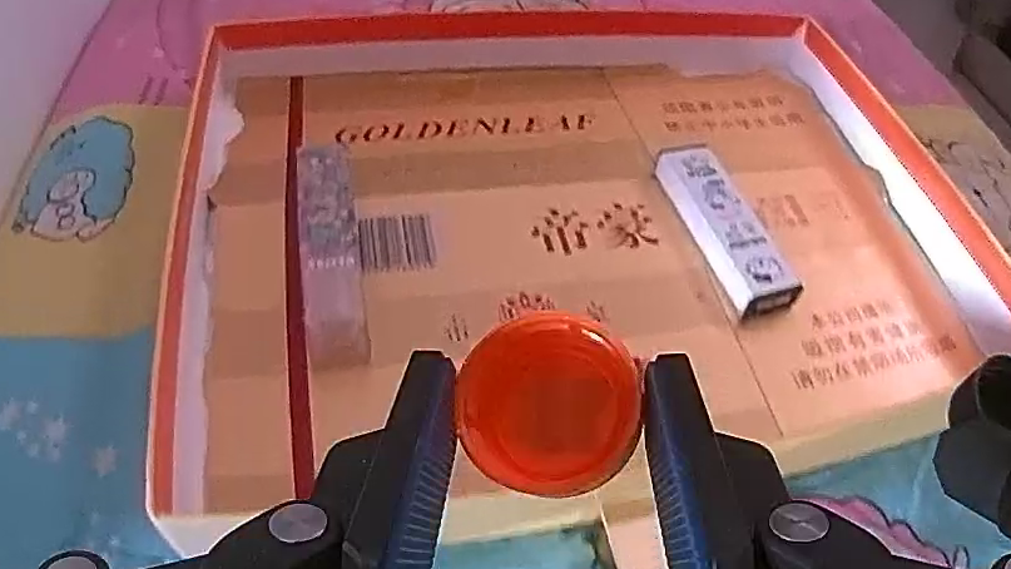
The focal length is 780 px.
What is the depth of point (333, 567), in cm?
7.2
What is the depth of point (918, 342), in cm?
27.2
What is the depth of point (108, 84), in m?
0.327
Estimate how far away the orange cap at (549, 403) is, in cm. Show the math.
Real span ≈ 3.0 cm
Opposite edges: (549, 311), (549, 498)
Apparent span = 498 - 311 = 187 px
Depth = focal length · real span / apparent span = 780 · 3.0 / 187 = 12.5 cm
